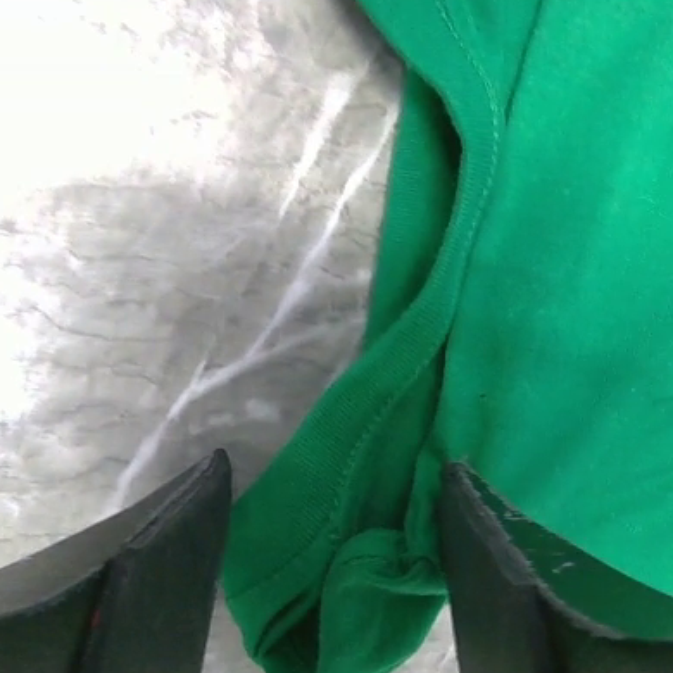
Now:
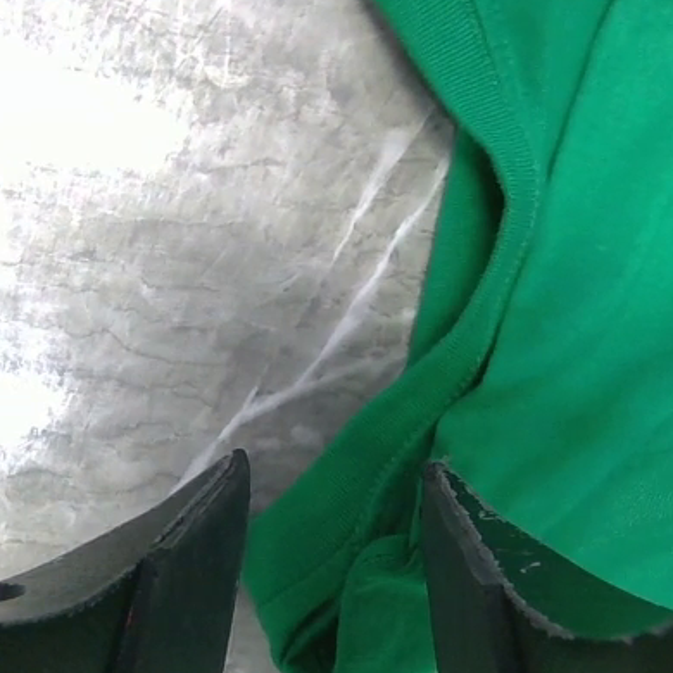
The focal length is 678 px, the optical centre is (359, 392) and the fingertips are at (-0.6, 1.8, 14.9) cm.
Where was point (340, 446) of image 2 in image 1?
[310, 428]
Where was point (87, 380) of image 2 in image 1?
[18, 363]
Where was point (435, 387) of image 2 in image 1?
[405, 355]
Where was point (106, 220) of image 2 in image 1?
[24, 187]
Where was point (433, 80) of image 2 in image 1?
[378, 16]
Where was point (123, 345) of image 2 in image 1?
[54, 324]
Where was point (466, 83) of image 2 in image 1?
[414, 18]
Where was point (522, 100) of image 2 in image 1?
[475, 35]
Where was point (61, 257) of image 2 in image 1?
out of view
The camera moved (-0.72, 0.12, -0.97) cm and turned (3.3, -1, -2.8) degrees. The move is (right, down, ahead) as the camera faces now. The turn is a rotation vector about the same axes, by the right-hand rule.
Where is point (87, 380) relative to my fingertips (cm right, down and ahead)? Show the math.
Same point in image 1: (18, 363)
Lens distortion: small
With the camera's turn undone = (18, 363) rotated by (-3.3, 1, 2.8) degrees = (34, 386)
Disparity in x = 34 - 87 = -53 px
Pixels from centre = 34 - 359 = -325 px
Depth = (focal length * move right - pixels from centre * move ahead) / disparity = (678 * (-0.72) - (-325) * (-0.97)) / (-53) = (-488.16 - 315.25) / (-53) = -803.41 / (-53) = 15.2 cm
Right of the camera = (x - centre x) * depth / focal length = (87 - 359) * 15.2 / 678 = -6.1 cm
Down from the camera = (y - centre y) * depth / focal length = (380 - 392) * 15.2 / 678 = -0.3 cm
From the fingertips = (right, down, depth) - fingertips = (-6.1, -0.3, 15.2) - (-0.6, 1.8, 14.9) = (-5.5, -2.1, 0.3) cm
Between the fingers? no
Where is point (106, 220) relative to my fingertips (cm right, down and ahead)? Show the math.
Same point in image 1: (24, 187)
Lens distortion: small
With the camera's turn undone = (24, 187) rotated by (-3.3, 1, 2.8) degrees = (53, 215)
Disparity in x = 53 - 106 = -53 px
Pixels from centre = 53 - 359 = -306 px
Depth = (focal length * move right - pixels from centre * move ahead) / disparity = (678 * (-0.72) - (-306) * (-0.97)) / (-53) = (-488.16 - 296.82) / (-53) = -784.98 / (-53) = 14.8 cm
Right of the camera = (x - centre x) * depth / focal length = (106 - 359) * 14.8 / 678 = -5.5 cm
Down from the camera = (y - centre y) * depth / focal length = (220 - 392) * 14.8 / 678 = -3.8 cm
From the fingertips = (right, down, depth) - fingertips = (-5.5, -3.8, 14.8) - (-0.6, 1.8, 14.9) = (-4.9, -5.6, -0.1) cm
Between the fingers? no
